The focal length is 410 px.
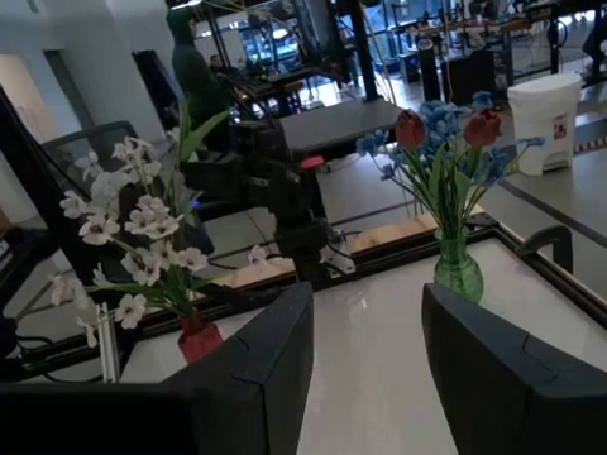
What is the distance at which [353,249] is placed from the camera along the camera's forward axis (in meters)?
0.860

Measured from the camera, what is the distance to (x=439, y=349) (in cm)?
8.9

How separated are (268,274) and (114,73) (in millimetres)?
5499

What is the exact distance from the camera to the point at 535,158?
2.903 m

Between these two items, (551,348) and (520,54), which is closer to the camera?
(551,348)

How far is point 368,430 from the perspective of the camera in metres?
0.486

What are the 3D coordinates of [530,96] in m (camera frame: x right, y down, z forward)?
(1.571, -0.906, 2.684)

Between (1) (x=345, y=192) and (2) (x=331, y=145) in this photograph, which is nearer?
(2) (x=331, y=145)

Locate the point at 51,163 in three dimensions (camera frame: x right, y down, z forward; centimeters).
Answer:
(-39.5, -10.0, 66.3)

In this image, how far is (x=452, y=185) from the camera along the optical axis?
0.518 metres

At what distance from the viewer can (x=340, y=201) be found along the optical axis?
326.6 cm

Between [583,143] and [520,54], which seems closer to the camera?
[583,143]

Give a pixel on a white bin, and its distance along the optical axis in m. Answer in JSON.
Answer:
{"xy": [545, 108], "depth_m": 2.670}

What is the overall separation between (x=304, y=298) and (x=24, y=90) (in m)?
6.054

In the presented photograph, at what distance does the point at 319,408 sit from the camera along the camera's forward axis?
1.767ft

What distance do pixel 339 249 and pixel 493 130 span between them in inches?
17.39

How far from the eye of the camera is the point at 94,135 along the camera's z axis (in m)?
2.029

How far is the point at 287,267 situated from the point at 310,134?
0.633 metres
